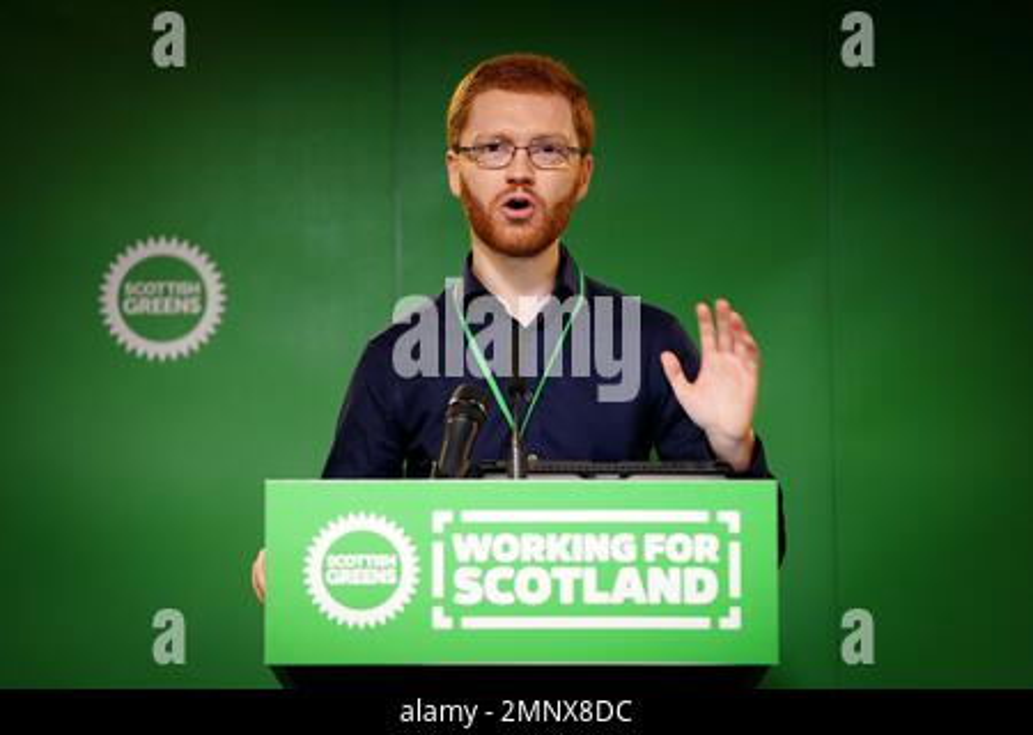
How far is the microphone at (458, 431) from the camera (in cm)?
476.6
